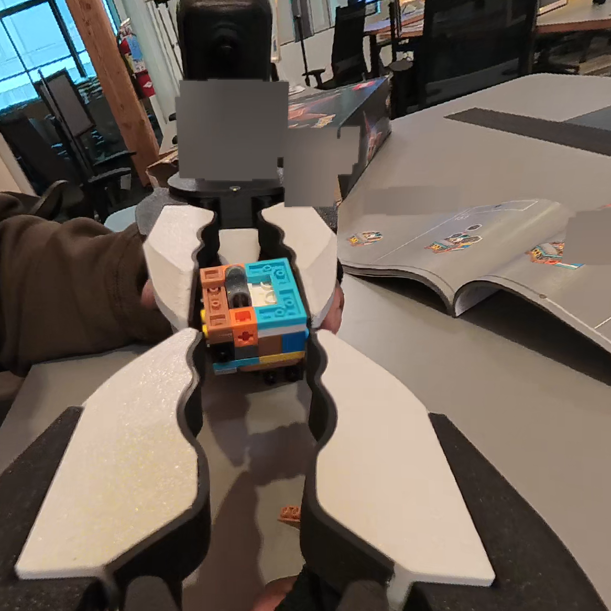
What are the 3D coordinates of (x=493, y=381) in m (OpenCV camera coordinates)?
(0.100, 0.044, 0.236)

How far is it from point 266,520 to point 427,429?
0.129m

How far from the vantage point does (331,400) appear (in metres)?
0.096

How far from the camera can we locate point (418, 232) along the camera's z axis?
15.19 inches

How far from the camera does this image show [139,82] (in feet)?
8.931

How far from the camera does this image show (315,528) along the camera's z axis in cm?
6.8

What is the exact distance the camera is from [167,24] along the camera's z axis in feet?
16.292

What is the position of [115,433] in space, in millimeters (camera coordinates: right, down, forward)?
(-39, 27, 80)

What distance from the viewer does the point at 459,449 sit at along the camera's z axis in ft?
0.281

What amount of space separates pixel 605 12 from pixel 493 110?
76.38 inches

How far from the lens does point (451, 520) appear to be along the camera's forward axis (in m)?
0.070

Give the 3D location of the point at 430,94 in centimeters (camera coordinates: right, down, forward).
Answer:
(56.9, -96.1, 224.3)

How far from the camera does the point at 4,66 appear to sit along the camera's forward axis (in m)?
4.918

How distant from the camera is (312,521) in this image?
0.222ft
